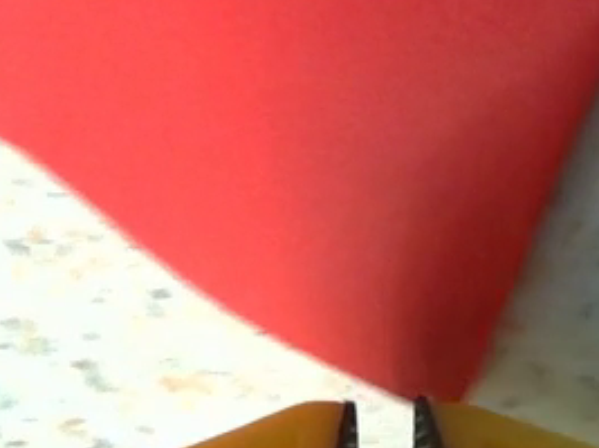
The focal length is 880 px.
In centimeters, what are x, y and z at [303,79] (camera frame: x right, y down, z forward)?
(0.1, -1.6, 9.5)

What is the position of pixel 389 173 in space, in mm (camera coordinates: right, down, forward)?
(10, -5, 94)

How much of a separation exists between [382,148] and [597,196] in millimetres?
23

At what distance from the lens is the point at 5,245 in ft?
0.441

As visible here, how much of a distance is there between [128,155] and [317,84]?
3.1cm

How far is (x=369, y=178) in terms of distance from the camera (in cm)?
9.5

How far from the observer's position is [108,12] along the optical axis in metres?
0.107

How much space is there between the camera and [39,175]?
0.125 meters

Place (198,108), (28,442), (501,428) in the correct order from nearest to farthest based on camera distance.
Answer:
(501,428), (198,108), (28,442)

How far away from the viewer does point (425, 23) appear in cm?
8.5

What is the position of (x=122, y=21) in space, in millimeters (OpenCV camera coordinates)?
(-21, -25, 106)

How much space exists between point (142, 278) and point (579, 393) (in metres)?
0.059

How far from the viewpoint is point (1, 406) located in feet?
0.494

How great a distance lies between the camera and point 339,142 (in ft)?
0.312

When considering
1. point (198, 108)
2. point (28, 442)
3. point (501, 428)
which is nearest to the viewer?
point (501, 428)

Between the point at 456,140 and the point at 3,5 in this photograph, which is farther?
the point at 3,5

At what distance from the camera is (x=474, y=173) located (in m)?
0.089

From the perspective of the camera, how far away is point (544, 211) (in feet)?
0.291

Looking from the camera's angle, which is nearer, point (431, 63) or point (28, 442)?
point (431, 63)

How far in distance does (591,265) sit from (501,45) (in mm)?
25

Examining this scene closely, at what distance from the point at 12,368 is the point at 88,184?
4.1 centimetres

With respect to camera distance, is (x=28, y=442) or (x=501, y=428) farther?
(x=28, y=442)

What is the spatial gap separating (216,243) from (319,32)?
3.1cm
